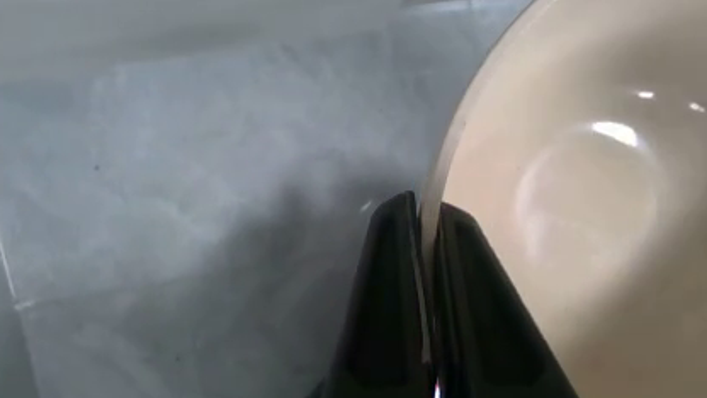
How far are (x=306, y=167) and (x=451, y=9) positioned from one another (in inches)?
9.21

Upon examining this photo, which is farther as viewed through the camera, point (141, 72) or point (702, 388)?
point (141, 72)

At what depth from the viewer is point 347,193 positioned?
0.638 m

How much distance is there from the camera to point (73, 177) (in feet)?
1.981

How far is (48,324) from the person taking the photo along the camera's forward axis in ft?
2.056

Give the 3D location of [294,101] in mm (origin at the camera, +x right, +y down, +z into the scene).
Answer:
(-62, -105, 616)

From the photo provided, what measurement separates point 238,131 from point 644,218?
1.639ft

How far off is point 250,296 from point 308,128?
0.671 ft

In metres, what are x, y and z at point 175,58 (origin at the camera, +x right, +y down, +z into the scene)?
(-0.182, -0.144, 0.597)

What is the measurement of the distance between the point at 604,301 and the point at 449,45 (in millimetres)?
495

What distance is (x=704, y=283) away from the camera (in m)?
0.166

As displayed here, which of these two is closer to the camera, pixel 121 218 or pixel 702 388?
pixel 702 388

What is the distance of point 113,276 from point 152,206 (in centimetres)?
9.2

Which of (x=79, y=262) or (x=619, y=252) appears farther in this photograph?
(x=79, y=262)

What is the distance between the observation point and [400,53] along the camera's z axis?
2.030ft

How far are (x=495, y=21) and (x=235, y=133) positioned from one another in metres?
0.312

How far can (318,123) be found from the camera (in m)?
0.622

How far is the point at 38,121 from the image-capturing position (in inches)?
23.28

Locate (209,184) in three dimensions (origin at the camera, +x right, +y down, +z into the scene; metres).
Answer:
(-0.156, -0.015, 0.621)

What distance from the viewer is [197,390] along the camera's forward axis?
25.85 inches

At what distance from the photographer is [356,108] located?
0.623m
